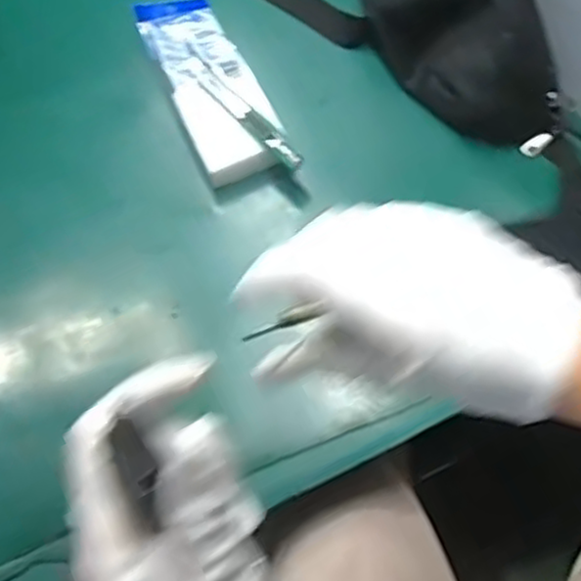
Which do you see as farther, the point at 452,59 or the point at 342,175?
the point at 342,175

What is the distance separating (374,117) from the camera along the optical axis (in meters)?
0.677

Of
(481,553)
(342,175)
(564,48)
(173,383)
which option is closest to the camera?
(173,383)

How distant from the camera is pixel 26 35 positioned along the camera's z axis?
80.7 cm

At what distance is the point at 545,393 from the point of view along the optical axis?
0.289 meters

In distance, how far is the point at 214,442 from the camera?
23.8 cm

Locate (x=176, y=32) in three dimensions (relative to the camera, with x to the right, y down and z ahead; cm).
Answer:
(-10.7, -24.3, 68.4)

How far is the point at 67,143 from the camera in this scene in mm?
769

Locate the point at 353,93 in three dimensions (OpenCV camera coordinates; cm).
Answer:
(6.0, -18.9, 68.6)

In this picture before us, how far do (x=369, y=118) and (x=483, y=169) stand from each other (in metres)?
0.120

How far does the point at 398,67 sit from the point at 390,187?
10.8cm

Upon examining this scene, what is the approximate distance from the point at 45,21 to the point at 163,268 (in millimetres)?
331

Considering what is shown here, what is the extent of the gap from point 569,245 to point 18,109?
1.847 feet

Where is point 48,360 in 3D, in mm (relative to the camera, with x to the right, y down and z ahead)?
(-197, 56, 630)

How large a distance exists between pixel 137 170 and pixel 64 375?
244 millimetres

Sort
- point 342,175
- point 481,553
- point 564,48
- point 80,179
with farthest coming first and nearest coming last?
point 481,553 → point 80,179 → point 342,175 → point 564,48

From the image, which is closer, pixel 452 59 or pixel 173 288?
pixel 452 59

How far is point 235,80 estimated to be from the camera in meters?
0.642

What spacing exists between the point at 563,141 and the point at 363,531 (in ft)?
1.184

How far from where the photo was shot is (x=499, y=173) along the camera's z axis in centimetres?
63.3

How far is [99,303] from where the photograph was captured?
2.228 ft

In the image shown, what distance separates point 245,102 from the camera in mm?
629

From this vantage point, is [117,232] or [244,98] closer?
[244,98]
